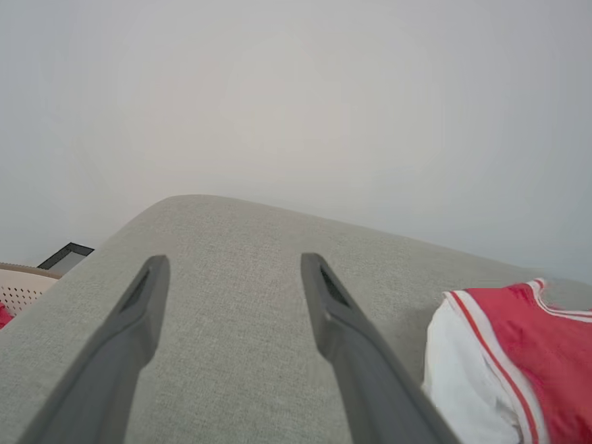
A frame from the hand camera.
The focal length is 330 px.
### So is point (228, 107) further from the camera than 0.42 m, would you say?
Yep

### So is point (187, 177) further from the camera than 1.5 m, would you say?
Nope

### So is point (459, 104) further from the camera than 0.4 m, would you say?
Yep

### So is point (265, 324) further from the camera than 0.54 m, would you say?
Nope

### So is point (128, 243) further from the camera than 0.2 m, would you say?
Yep

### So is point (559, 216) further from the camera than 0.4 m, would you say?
Yep

